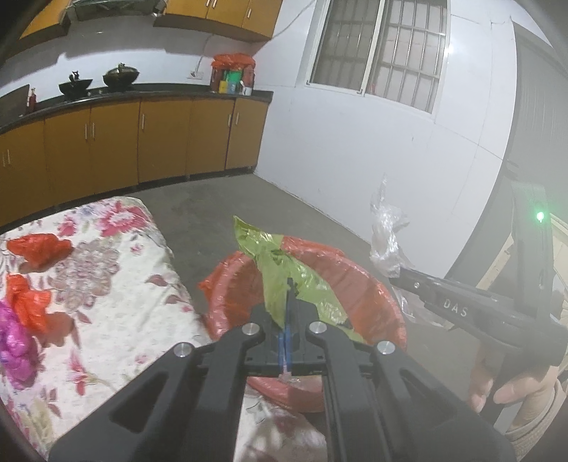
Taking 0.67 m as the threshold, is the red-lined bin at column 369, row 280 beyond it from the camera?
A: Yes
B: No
B
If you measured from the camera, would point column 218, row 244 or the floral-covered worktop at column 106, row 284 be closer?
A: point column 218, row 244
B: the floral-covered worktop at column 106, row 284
B
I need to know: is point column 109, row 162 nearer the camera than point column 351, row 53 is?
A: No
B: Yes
B
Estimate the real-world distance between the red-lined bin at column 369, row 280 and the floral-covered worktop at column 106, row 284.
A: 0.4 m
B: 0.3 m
A
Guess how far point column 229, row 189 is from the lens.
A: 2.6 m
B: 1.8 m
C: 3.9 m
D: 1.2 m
B
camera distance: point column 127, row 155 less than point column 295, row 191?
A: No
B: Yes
B
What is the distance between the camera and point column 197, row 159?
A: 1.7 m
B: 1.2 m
A
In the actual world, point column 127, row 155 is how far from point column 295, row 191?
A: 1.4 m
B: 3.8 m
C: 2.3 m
A
